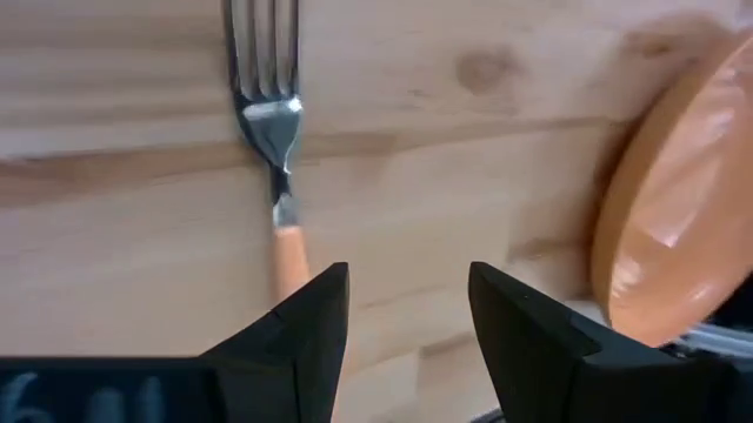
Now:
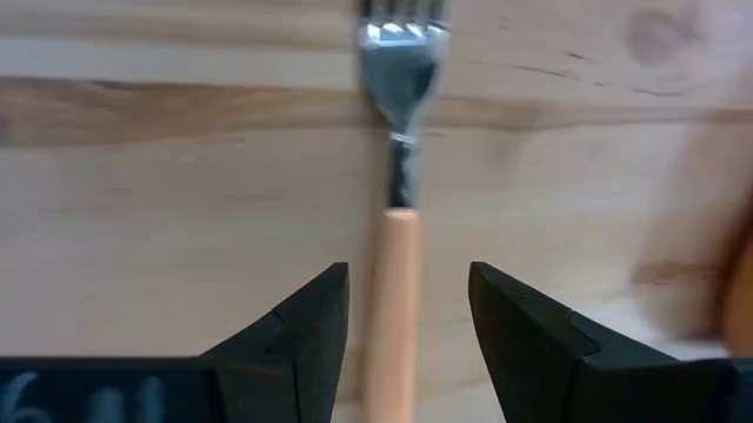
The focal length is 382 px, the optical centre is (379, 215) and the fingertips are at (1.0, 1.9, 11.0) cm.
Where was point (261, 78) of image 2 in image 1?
[157, 140]
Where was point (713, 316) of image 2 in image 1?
[585, 281]
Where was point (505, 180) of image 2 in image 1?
[376, 194]
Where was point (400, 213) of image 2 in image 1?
[288, 229]
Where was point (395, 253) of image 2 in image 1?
[286, 260]
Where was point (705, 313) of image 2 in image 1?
[578, 279]
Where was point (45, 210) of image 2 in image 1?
out of view
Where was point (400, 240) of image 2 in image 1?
[291, 249]
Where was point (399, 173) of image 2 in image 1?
[281, 199]
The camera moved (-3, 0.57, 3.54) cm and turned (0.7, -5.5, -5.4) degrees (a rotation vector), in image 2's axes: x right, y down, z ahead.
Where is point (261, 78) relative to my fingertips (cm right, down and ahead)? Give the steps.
Match in image 1: (157, 140)
Lens distortion: small
Corrected for the turn = (157, 140) rotated by (-0.7, 5.5, 5.4) degrees = (211, 130)
Disparity in y = 130 - 78 = 52 px
Pixels from centre = 130 - 215 = -85 px
Depth = (focal length * move down - pixels from centre * move ahead) / disparity = (382 * 0.57 - (-85) * 3.54) / 52 = (217.74 - (-300.9)) / 52 = 518.64 / 52 = 10.0 cm
Right of the camera = (x - centre x) * depth / focal length = (261 - 379) * 10.0 / 382 = -3.1 cm
Down from the camera = (y - centre y) * depth / focal length = (78 - 215) * 10.0 / 382 = -3.6 cm
Offset = (right, down, depth) - fingertips = (-3.1, -3.6, 10.0) - (1.0, 1.9, 11.0) = (-4.1, -5.5, -1.0) cm
Would the fingertips close on that exact spot? no
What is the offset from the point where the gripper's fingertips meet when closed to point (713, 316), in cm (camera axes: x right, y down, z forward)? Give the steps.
Match in image 1: (585, 281)
Lens distortion: small
Corrected for the turn = (585, 281) rotated by (-0.7, 5.5, 5.4) degrees = (628, 312)
Disparity in x = 628 - 713 = -85 px
Pixels from centre = 628 - 379 = 249 px
Depth = (focal length * move right - pixels from centre * move ahead) / disparity = (382 * (-3) - 249 * 3.54) / (-85) = (-1146 - 881.46) / (-85) = -2027.46 / (-85) = 23.9 cm
Right of the camera ~ 21.2 cm
Down from the camera ~ 6.5 cm
Offset = (right, down, depth) - fingertips = (21.2, 6.5, 23.9) - (1.0, 1.9, 11.0) = (20.2, 4.6, 12.9) cm
Would the fingertips close on that exact spot? no
